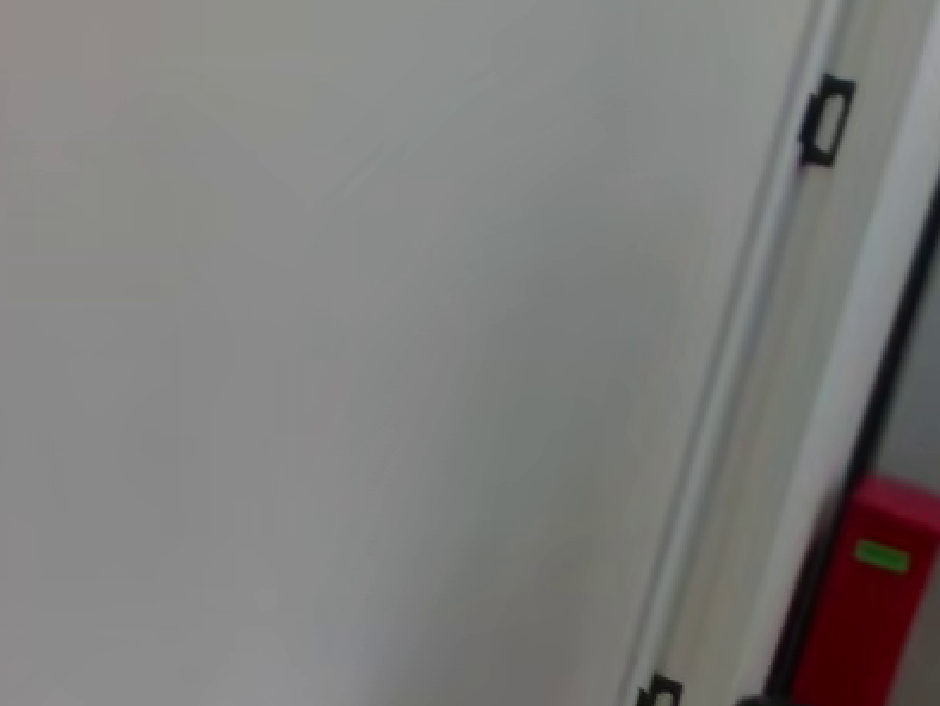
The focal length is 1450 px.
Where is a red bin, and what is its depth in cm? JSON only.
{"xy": [898, 523], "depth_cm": 292.8}
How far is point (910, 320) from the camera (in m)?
2.937
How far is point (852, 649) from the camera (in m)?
2.999
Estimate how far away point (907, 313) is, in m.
2.935
